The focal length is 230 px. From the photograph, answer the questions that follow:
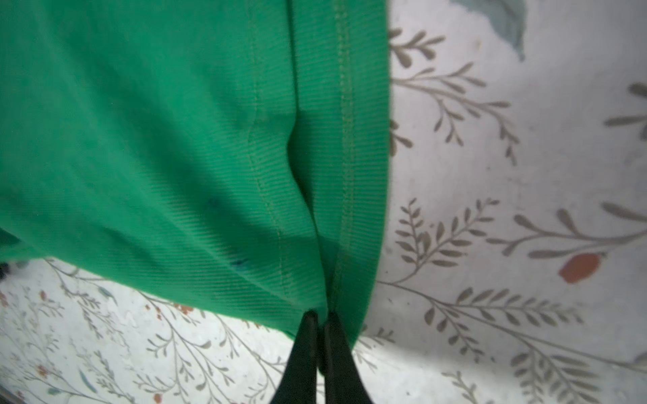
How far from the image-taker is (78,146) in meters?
0.112

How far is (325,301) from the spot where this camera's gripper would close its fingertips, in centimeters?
1.0

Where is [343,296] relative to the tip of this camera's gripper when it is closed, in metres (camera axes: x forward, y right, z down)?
(0.001, 0.010, -0.011)

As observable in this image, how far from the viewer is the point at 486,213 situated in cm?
7.5

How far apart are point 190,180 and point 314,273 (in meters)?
0.064

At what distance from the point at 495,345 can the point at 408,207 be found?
57 millimetres

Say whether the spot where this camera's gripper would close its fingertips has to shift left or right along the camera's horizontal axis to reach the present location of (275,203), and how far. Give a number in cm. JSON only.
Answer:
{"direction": "left", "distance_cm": 1.8}

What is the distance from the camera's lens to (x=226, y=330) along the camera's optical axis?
4.95 inches

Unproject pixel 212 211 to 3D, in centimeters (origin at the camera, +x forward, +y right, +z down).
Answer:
(9.9, -4.7, 0.6)

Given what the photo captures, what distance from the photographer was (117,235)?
13.1 cm

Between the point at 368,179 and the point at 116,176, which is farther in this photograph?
the point at 116,176

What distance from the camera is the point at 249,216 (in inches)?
3.87

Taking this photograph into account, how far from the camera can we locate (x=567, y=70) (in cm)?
6.2

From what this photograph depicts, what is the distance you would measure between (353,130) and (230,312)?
0.340ft

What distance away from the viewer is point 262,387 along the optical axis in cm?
12.6

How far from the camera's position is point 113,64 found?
0.095 m

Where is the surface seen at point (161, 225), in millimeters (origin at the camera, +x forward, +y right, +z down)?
(114, -80, 14)

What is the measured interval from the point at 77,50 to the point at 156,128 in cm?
5.0

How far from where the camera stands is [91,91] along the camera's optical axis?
0.320ft

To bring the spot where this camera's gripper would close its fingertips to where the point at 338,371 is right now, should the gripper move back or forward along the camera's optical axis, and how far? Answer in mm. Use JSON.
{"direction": "back", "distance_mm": 32}

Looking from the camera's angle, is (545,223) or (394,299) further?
(394,299)

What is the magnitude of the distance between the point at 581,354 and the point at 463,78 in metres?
0.093

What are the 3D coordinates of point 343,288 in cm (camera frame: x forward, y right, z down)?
(9.4, 0.9, 3.6)

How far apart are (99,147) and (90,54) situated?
1.46 inches

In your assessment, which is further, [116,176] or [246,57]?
[116,176]
